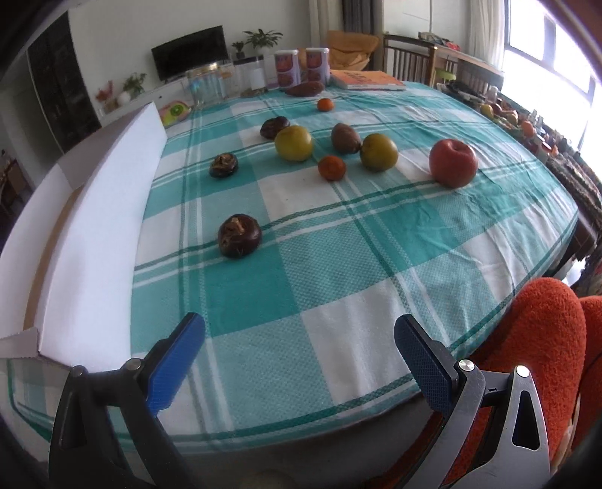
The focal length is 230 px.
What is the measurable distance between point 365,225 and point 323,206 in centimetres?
4.8

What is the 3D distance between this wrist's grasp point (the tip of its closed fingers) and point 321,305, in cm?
4.7

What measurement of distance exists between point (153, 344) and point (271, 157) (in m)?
0.269

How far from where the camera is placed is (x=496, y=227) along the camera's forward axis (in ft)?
0.666

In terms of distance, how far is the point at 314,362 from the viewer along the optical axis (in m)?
0.149

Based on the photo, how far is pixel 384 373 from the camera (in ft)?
0.454

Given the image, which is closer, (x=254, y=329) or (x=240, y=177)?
(x=254, y=329)

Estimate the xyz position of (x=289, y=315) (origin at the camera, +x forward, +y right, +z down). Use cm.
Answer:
(17.1, -0.7, 5.0)

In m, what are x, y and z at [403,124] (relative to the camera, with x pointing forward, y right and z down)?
(0.363, 0.200, -0.237)

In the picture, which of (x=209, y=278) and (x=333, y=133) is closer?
(x=209, y=278)

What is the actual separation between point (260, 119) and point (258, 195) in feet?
0.786

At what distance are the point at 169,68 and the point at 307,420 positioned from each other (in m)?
3.137

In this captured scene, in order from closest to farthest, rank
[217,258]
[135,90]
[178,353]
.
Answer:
1. [178,353]
2. [217,258]
3. [135,90]

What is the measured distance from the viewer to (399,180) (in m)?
0.256

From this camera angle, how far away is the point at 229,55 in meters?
1.926

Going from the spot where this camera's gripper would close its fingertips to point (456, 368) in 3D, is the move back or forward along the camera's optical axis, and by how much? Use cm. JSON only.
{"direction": "back", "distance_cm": 6.8}

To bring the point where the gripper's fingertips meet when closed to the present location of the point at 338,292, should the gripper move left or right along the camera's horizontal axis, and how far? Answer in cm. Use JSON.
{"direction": "right", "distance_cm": 3.2}

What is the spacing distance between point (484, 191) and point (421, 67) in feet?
6.956

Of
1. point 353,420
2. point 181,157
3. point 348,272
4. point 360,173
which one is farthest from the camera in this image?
point 181,157

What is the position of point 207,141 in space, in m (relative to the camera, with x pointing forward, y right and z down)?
(0.365, -0.163, -0.194)

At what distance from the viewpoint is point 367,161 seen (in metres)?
0.260

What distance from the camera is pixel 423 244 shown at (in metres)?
0.199

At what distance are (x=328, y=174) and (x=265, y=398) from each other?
0.745 feet

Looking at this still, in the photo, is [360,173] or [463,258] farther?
[360,173]

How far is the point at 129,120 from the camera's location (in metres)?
0.271

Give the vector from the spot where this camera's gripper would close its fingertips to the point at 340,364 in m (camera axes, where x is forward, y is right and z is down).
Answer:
(0.016, 0.030, 0.046)

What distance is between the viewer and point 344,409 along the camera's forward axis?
12.8 centimetres
